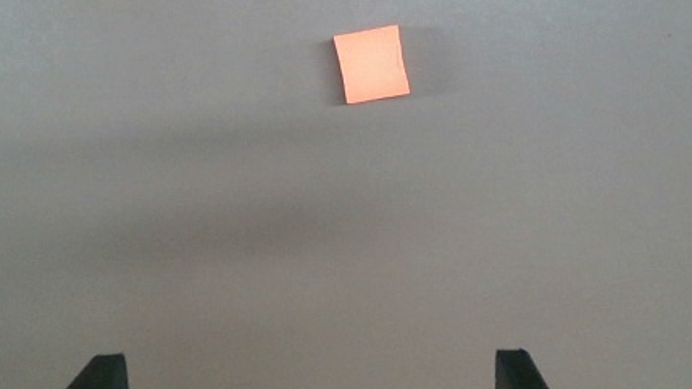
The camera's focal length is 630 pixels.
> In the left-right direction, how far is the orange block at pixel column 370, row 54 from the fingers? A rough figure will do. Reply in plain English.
The left/right gap between the gripper fingers and the orange block at pixel column 370, row 54 measures 3 centimetres right.
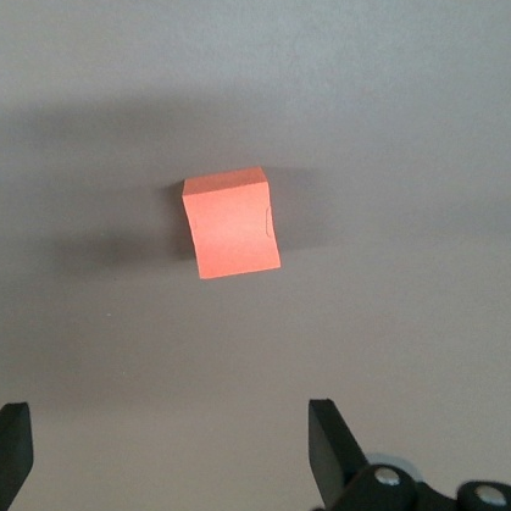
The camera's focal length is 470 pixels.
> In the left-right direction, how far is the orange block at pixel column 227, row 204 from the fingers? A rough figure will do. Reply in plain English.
The left/right gap between the gripper fingers and the orange block at pixel column 227, row 204 measures 3 centimetres right.
